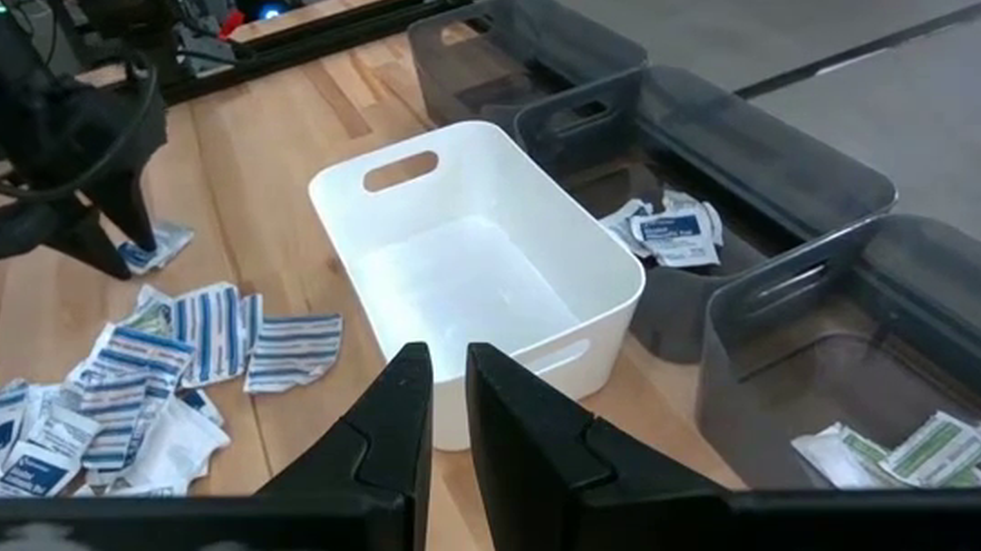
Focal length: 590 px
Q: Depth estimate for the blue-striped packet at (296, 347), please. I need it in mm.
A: Around 393 millimetres
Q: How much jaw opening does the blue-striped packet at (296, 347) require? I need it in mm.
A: Around 57 millimetres
